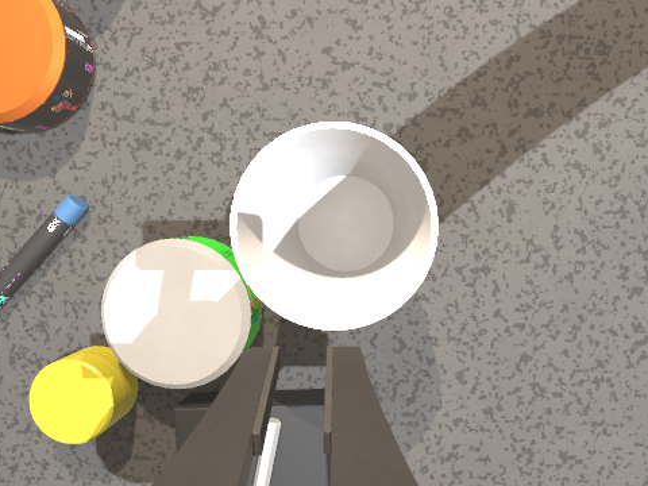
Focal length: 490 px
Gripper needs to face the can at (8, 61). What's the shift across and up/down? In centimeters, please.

16.8 cm to the left and 7.9 cm up

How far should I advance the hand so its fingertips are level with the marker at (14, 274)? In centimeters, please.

16.8 cm

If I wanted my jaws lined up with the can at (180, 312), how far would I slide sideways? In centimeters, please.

7.9 cm to the left

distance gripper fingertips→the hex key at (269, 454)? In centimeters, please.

17.2 cm

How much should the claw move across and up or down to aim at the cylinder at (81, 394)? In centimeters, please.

13.8 cm to the left and 10.0 cm down

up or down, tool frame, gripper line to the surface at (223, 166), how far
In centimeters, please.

2.0 cm up

